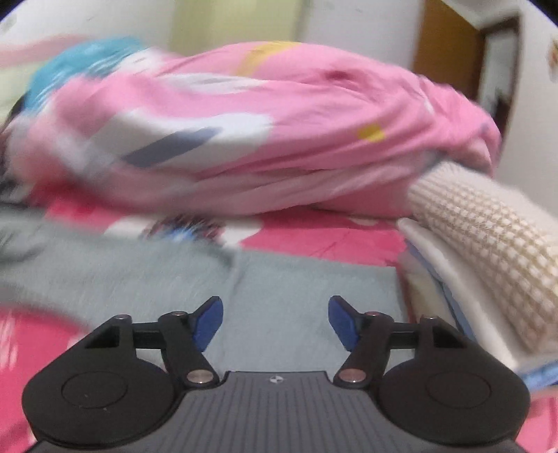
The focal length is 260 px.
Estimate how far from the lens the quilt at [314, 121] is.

approx. 14.9 in

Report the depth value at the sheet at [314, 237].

approx. 18.0 in

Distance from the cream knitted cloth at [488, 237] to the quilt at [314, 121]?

approx. 11.9 in

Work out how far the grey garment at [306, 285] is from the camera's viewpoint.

approx. 13.7 in

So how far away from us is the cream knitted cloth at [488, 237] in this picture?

approx. 6.7 in

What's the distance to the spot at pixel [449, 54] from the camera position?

approx. 54.7 in

